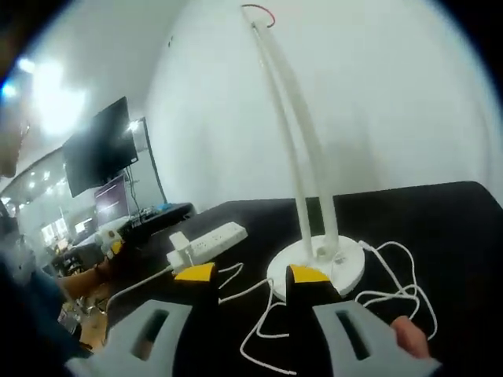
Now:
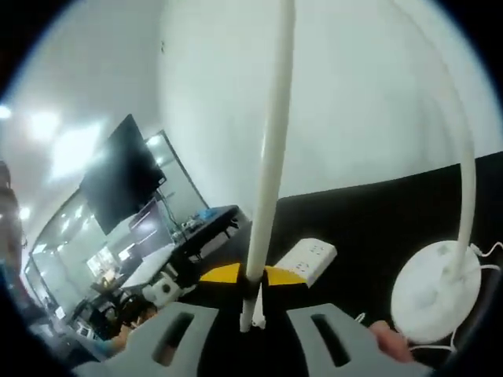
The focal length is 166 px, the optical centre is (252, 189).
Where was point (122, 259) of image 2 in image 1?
[77, 231]
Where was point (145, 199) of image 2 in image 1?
[114, 173]
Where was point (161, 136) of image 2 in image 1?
[142, 122]
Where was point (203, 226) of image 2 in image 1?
[158, 215]
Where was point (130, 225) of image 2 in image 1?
[96, 194]
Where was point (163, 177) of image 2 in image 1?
[135, 157]
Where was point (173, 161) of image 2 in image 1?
[146, 150]
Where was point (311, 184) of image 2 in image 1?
[253, 192]
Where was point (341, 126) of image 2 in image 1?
[282, 147]
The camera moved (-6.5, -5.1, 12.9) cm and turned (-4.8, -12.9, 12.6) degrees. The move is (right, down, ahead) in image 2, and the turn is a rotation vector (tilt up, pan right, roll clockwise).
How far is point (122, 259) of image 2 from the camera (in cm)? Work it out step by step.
Same point in image 1: (77, 231)
Lens distortion: too large to triangulate
Estimated depth ≈ 157.3 cm
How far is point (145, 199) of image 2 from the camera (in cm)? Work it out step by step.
Same point in image 1: (114, 173)
Lens distortion: too large to triangulate
Estimated depth ≈ 63.8 cm
